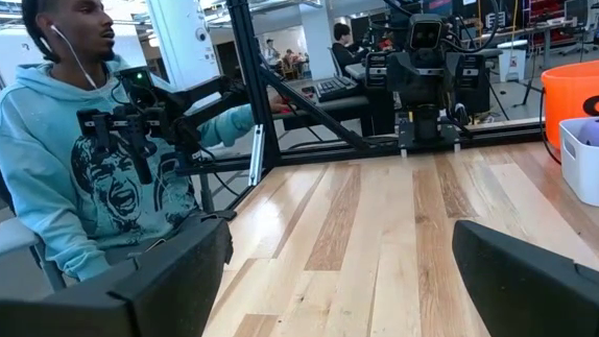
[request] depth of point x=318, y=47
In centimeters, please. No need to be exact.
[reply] Somewhere near 423 cm.
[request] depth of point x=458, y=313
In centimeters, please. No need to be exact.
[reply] Somewhere near 30 cm.
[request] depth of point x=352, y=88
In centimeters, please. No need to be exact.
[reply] Somewhere near 119 cm.
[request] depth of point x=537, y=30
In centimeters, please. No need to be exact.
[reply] Somewhere near 371 cm.
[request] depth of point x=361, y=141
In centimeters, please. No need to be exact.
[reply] Somewhere near 76 cm.
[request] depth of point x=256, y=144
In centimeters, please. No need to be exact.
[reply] Somewhere near 77 cm.
